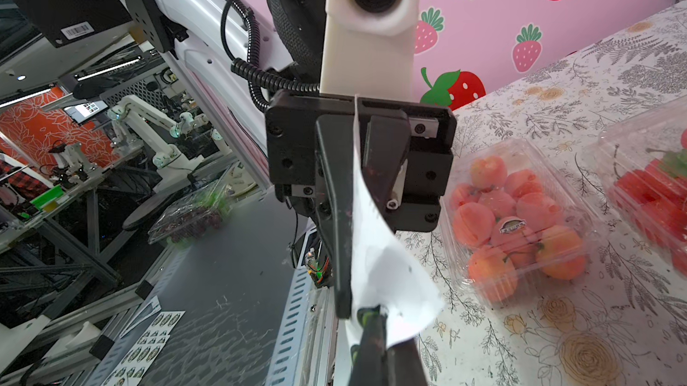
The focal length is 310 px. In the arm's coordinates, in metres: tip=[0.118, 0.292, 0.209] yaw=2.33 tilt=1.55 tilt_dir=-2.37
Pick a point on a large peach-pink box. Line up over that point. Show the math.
Large peach-pink box: at (516, 218)
Spot straight below the gripper: (387, 334)
Gap right in the picture ~ 0.079 m
Gap up in the picture ~ 0.187 m
Picture right, in the arm's axes = (cos(yaw), sin(yaw)) = (cos(2.33), sin(2.33)) = (-0.688, 0.725)
Picture up, in the arm's axes = (-sin(yaw), cos(yaw)) = (-0.725, -0.688)
Move = gap right * picture right + gap up * picture up = 0.079 * (-0.688, 0.725) + 0.187 * (-0.725, -0.688) = (-0.190, -0.071) m
Target = tip + move = (0.118, 0.292) + (-0.190, -0.071) = (-0.072, 0.221) m
Length of the move = sqrt((-0.190)**2 + (-0.071)**2) = 0.203 m
Already lined up (within 0.02 m)? 0.203 >= 0.02, so no
